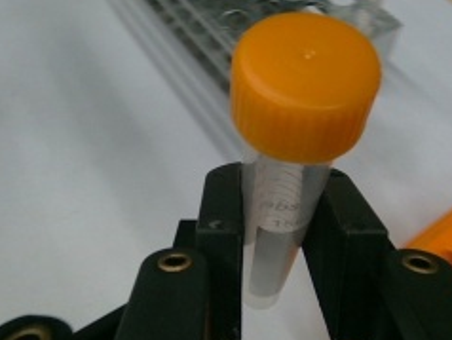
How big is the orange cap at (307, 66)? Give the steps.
True span ≈ 2.2 cm
Edges: (277, 158), (324, 16)
Apparent span = √((324 - 277)² + (158 - 16)²) = 150 px
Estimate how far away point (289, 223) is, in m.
0.08
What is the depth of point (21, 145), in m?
0.32
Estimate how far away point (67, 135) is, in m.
0.32
